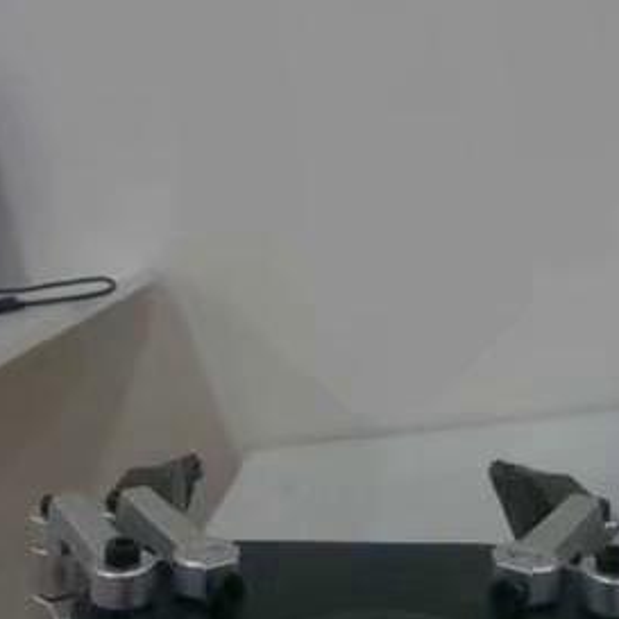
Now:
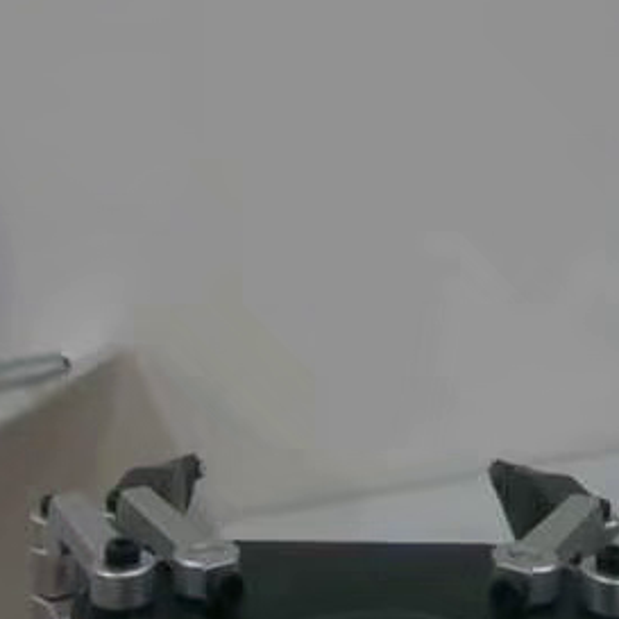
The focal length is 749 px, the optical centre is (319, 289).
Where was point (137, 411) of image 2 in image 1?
[172, 337]
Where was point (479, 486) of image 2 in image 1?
[505, 429]
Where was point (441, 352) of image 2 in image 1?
[476, 297]
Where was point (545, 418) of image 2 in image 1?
[575, 368]
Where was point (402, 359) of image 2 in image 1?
[437, 301]
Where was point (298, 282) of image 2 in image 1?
[339, 219]
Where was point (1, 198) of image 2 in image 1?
[47, 118]
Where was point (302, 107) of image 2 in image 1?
[355, 42]
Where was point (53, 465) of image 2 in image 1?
[88, 385]
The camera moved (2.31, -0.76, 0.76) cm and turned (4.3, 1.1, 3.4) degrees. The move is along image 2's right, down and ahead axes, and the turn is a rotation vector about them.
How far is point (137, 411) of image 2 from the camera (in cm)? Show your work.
Same point in image 1: (172, 337)
Lens distortion: small
With the camera's turn undone = (172, 337) rotated by (-4.3, -1.1, -3.4) degrees = (161, 403)
Disparity in x = 161 - 137 = 24 px
Pixels from centre = 161 - 319 = -158 px
Depth = (focal length * move right - pixels from centre * move ahead) / disparity = (749 * 2.31 - (-158) * 0.76) / 24 = (1730.19 - (-120.08)) / 24 = 1850.27 / 24 = 77.1 cm
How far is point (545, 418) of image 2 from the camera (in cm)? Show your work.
Same point in image 1: (575, 368)
Lens distortion: small
With the camera's turn undone = (575, 368) rotated by (-4.3, -1.1, -3.4) degrees = (567, 410)
Disparity in x = 567 - 545 = 22 px
Pixels from centre = 567 - 319 = 248 px
Depth = (focal length * move right - pixels from centre * move ahead) / disparity = (749 * 2.31 - 248 * 0.76) / 22 = (1730.19 - 188.48) / 22 = 1541.71 / 22 = 70.1 cm
